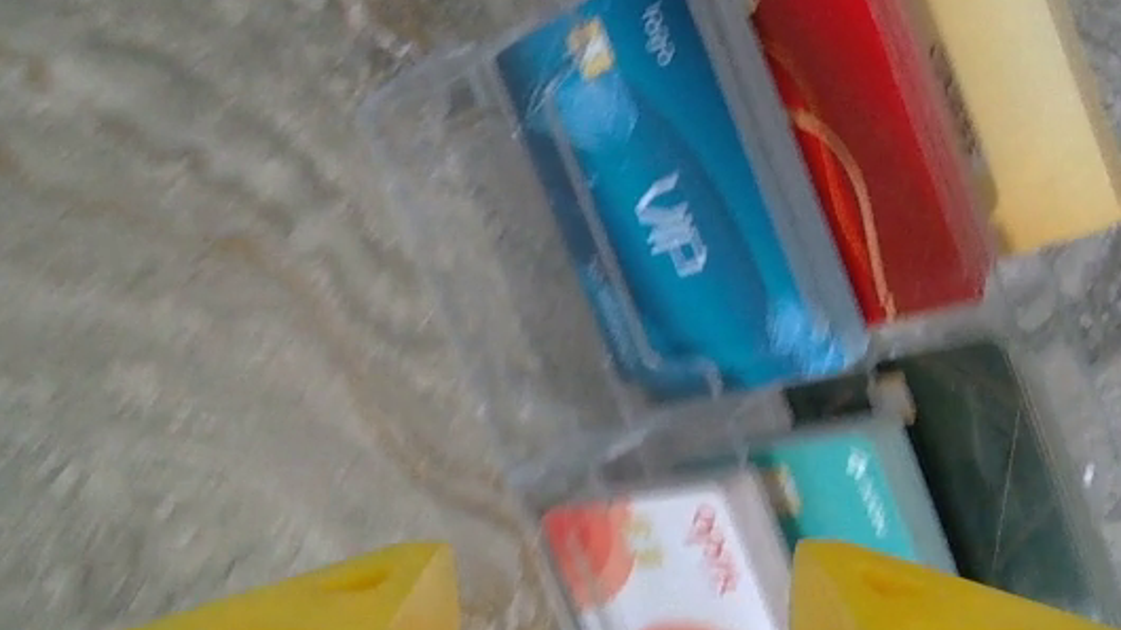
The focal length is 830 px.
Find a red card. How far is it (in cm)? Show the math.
Position in the image: (857, 83)
Edges: (799, 134), (934, 81)
Size in pixels = sqrt((934 - 799)^2 + (134 - 81)^2) = 145 px
Actual size ≈ 3.0 cm
Distance = focal length * actual size / size in pixels = 830 * 3.0 / 145 = 17.2 cm
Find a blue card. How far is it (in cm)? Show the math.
Position in the image: (616, 91)
Edges: (575, 9), (756, 386)
Size in pixels = sqrt((756 - 575)^2 + (386 - 9)^2) = 418 px
Actual size ≈ 9.3 cm
Distance = focal length * actual size / size in pixels = 830 * 9.3 / 418 = 18.5 cm
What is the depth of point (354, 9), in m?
0.208
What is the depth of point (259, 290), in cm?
18.2
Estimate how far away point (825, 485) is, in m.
0.184
